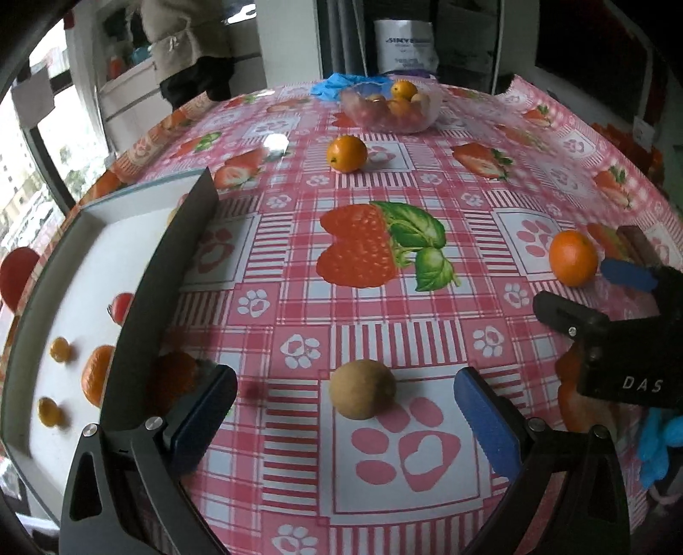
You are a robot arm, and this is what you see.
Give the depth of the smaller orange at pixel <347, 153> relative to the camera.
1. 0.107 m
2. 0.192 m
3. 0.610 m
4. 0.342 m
2. 0.192 m
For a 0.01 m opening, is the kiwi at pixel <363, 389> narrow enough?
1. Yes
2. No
2. No
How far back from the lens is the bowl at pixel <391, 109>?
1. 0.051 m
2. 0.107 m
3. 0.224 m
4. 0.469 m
3. 0.224 m
